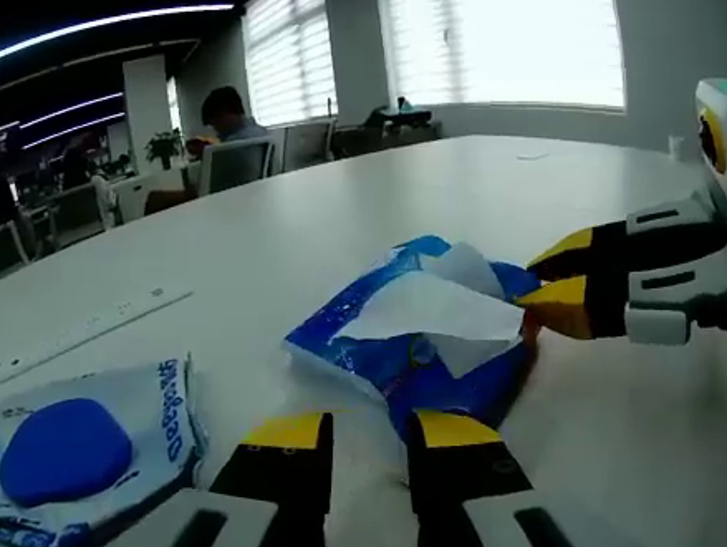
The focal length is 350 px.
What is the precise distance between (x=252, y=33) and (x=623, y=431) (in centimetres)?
524.9

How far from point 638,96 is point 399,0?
1965 millimetres

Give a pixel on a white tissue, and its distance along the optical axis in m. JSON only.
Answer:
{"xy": [426, 305], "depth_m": 0.150}

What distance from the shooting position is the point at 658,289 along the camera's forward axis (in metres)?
0.11

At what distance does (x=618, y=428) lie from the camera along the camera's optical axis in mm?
134

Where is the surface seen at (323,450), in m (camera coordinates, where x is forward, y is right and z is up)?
(0.094, -0.012, -0.052)

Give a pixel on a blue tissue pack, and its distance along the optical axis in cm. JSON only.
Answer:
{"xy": [409, 347], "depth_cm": 14.7}

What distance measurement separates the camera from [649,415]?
0.13m

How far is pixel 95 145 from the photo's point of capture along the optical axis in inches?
172.65

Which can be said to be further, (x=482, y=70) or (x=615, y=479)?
(x=482, y=70)

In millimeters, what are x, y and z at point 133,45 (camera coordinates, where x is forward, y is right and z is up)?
(3603, -3569, 3344)

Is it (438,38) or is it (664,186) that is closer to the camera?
(664,186)

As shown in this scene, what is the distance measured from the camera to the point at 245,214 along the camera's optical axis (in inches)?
24.95

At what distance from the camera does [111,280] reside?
40.7 cm

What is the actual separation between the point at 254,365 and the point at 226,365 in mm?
23

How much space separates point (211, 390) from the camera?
207 millimetres

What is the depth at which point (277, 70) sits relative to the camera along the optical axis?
3.68m

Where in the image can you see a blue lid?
(70,453)

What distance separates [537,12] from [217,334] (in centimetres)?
226.5

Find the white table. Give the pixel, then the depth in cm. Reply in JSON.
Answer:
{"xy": [649, 443], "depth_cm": 11.8}

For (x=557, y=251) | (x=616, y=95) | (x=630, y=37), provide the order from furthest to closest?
(x=616, y=95)
(x=630, y=37)
(x=557, y=251)
